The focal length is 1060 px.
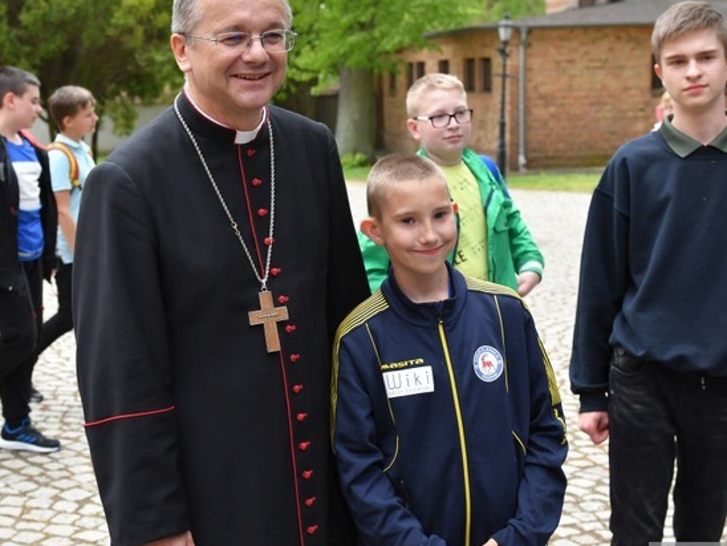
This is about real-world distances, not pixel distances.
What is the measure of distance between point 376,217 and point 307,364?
1.68ft

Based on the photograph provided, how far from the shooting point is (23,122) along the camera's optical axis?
629 centimetres

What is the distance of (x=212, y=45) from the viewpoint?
8.43ft

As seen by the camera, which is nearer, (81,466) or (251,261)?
(251,261)

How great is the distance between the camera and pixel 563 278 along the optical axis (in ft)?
41.8

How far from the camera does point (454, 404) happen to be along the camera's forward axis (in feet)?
9.30

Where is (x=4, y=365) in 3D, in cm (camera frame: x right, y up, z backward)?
(-209, -54, -614)

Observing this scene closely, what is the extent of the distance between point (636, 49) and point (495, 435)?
29974 mm

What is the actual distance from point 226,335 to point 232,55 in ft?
2.27

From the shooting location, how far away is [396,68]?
115 feet

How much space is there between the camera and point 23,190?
250 inches

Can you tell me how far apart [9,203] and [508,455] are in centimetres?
417

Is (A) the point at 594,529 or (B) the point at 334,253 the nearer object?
(B) the point at 334,253

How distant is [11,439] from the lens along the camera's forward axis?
6357mm

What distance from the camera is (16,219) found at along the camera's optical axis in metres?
6.19

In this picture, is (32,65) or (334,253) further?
(32,65)

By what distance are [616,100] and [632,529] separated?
29.2 m

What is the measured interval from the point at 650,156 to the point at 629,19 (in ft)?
95.5

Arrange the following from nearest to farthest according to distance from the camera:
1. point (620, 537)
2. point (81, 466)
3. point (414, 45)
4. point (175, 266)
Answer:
point (175, 266) → point (620, 537) → point (81, 466) → point (414, 45)

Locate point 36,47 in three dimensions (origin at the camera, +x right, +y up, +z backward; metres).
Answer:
(-8.57, 5.91, -27.50)

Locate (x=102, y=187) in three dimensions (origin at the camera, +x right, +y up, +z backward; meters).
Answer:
(-0.64, 0.21, -2.57)

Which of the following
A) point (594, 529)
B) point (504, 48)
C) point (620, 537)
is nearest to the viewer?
point (620, 537)

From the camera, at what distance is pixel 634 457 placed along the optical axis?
3.51m
